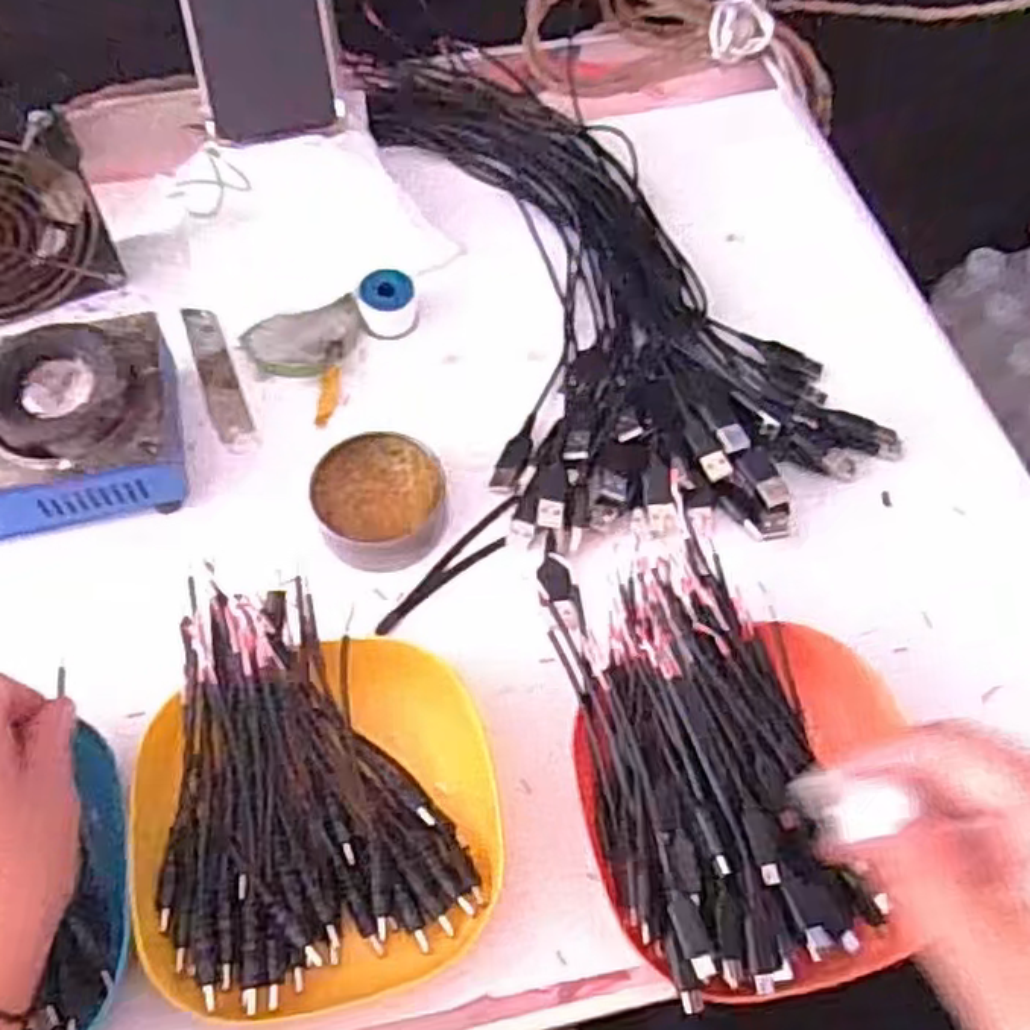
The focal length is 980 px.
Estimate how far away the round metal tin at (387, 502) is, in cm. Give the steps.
Edge pixels: (379, 431), (379, 573)
Actual span: about 6.8 cm
Span in the image = 573 - 431 = 142 px
Distance = focal length * actual span / span in the image = 980 * 6.8 / 142 = 46.9 cm
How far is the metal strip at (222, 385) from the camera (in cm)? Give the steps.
Edge pixels: (193, 308), (238, 443)
Actual span: about 7.7 cm
Span in the image = sqrt((238 - 193)^2 + (443 - 308)^2) = 142 px
Distance = focal length * actual span / span in the image = 980 * 7.7 / 142 = 53.1 cm
